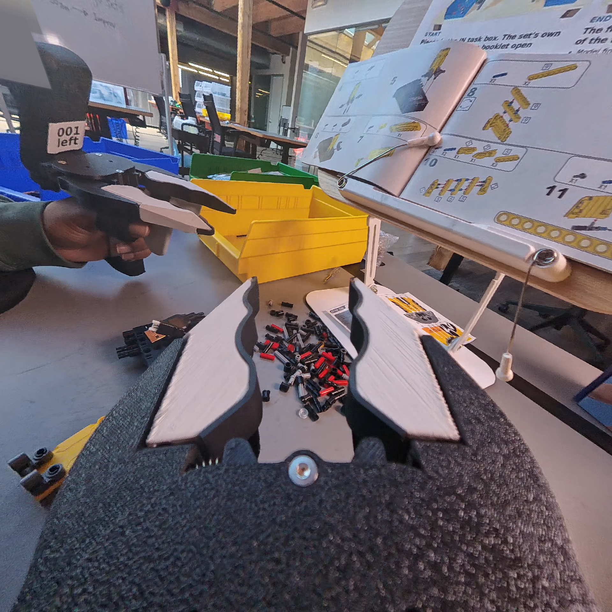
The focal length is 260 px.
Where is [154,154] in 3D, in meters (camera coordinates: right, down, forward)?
(-0.344, -0.343, 0.582)

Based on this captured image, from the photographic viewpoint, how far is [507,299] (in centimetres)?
222.1

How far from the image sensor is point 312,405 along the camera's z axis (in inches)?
9.20

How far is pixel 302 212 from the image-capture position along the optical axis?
0.608 metres

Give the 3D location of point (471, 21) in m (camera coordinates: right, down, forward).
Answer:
(0.148, -0.256, 0.231)

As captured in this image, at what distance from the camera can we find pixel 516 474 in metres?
0.055

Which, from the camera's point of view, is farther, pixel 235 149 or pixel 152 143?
pixel 152 143

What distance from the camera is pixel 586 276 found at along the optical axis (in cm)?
16.7

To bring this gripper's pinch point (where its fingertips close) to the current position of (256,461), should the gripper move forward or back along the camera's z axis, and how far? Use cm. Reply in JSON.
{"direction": "back", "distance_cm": 9.6}

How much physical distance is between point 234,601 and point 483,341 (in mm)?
432

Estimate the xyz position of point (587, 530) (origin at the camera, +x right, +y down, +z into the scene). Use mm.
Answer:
(207, 166, 189)

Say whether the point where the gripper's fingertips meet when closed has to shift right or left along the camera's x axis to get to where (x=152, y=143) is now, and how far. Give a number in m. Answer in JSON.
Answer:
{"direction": "left", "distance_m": 2.447}

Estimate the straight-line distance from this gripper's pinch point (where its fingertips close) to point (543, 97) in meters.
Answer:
0.223

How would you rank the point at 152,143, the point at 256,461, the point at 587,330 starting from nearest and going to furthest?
the point at 256,461 < the point at 587,330 < the point at 152,143

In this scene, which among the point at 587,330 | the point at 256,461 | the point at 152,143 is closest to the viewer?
the point at 256,461

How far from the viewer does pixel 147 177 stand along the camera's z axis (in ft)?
0.895

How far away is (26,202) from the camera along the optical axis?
0.831ft

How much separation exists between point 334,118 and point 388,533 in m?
0.389

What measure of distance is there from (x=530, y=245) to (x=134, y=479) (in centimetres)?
23.2

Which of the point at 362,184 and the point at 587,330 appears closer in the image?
the point at 362,184

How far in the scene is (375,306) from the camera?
0.360 ft

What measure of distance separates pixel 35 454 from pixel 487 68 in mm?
429

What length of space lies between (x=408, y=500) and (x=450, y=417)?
27 mm

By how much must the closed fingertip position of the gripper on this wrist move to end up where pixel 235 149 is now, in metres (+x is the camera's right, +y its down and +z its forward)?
(-0.903, -1.984, 3.116)

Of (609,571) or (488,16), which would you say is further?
(488,16)

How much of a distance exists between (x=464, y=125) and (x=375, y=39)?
6.122 metres

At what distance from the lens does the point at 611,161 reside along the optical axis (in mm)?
161
